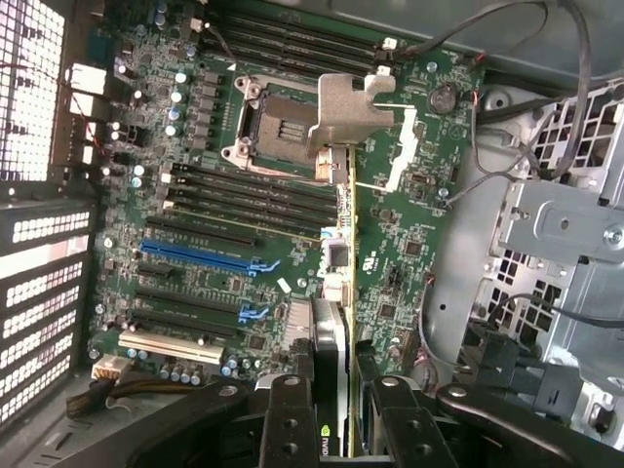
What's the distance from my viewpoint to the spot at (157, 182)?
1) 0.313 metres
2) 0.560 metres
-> 1)
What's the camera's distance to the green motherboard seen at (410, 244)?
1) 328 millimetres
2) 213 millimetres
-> 1)
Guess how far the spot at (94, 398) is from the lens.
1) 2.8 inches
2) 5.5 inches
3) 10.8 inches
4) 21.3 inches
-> 3)
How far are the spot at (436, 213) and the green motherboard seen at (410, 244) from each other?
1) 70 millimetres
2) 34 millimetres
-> 2)
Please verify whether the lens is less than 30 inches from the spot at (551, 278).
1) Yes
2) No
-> 1)
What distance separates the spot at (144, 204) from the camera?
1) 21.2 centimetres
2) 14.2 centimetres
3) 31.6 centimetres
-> 3)
